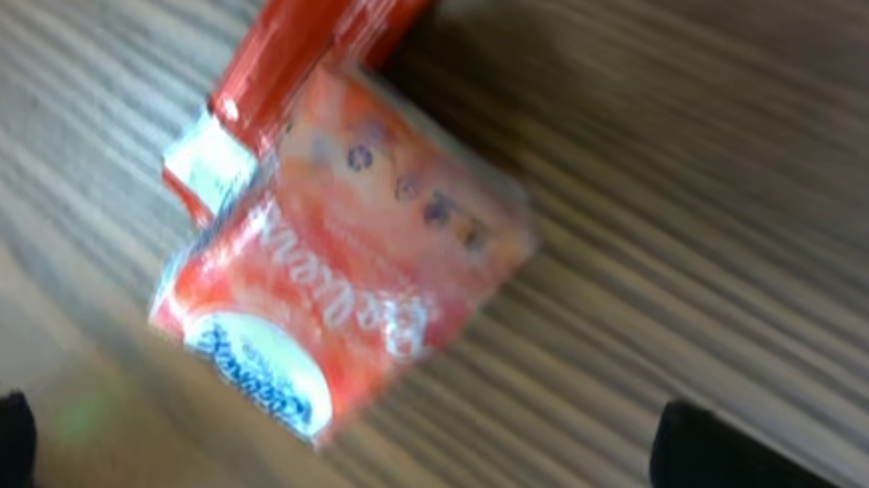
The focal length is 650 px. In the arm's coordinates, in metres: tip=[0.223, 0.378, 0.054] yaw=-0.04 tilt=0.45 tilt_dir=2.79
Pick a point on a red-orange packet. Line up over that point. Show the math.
Red-orange packet: at (337, 275)
Where the gripper would land: (412, 335)
Offset right in the picture ≈ -0.013 m
Offset up in the picture ≈ 0.010 m
Picture right, in the arm's axes = (cos(yaw), sin(yaw)) = (cos(-0.04), sin(-0.04)) = (0.999, -0.040)
Picture up, in the arm's axes = (-sin(yaw), cos(yaw)) = (0.040, 0.999)
Move = offset right · picture right + offset up · picture up = -0.013 · (0.999, -0.040) + 0.010 · (0.040, 0.999) = (-0.013, 0.011) m
New position = tip + move = (0.223, 0.378) + (-0.013, 0.011) = (0.210, 0.389) m
Length of the move = √((-0.013)² + 0.011²) = 0.017 m
Lined up before the move (within 0.02 m)? 0.017 < 0.02, so yes
